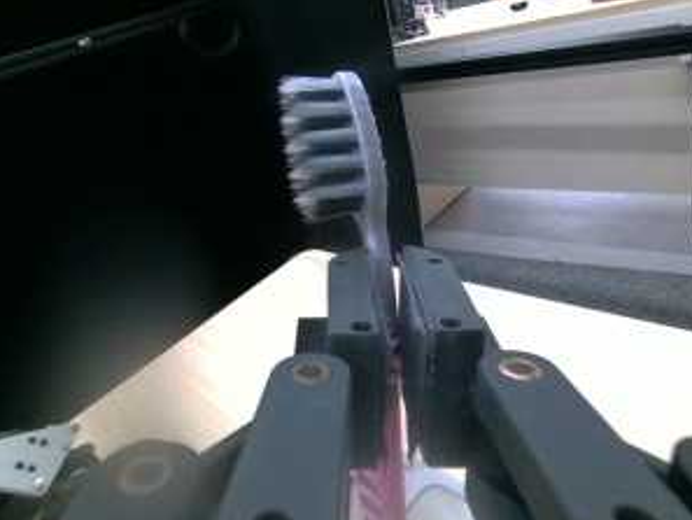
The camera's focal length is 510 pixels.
the spot at (194, 287) camera depth:
1.49 metres
the spot at (660, 378) observed depth:
0.38 metres
viewer distance to the spot at (532, 38):
1.10 metres
distance from camera to the spot at (96, 353):
1.31 metres
